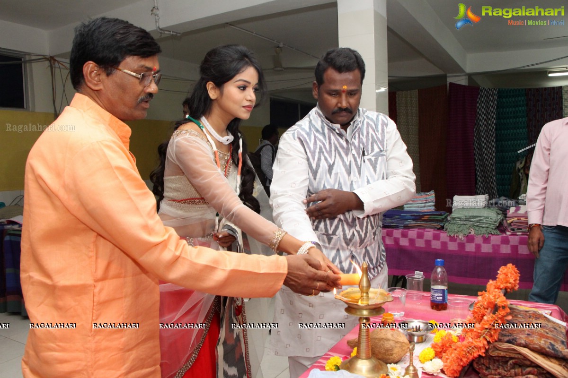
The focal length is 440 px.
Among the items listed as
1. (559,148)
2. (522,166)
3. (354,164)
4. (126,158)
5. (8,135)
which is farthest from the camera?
(8,135)

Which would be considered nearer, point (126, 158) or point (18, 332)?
point (126, 158)

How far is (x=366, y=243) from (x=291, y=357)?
60 centimetres

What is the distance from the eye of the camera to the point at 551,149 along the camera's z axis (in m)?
2.92

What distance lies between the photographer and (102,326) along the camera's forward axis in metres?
1.11

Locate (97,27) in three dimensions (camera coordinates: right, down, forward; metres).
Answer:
(-0.49, -0.43, 1.17)

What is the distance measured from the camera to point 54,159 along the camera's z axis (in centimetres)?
106

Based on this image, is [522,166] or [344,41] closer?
[344,41]

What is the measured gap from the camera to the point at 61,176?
1.06m

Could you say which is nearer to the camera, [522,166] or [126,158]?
[126,158]

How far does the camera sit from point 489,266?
3.45 m

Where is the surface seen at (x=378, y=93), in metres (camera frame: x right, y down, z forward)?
(0.87, -0.88, 4.08)

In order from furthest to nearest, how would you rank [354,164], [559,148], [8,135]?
[8,135] → [559,148] → [354,164]

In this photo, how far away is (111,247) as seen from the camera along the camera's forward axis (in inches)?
44.4

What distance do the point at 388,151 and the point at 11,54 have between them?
6.36m

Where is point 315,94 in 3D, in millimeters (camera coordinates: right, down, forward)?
(151, -446, 2090)

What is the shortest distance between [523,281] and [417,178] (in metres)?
3.22

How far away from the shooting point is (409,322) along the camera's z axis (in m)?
1.54

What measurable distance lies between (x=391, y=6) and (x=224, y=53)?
343 cm

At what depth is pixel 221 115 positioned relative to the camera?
181 centimetres

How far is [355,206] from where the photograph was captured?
70.5 inches

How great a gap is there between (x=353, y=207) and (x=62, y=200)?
3.58 feet

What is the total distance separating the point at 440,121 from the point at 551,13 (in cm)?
198
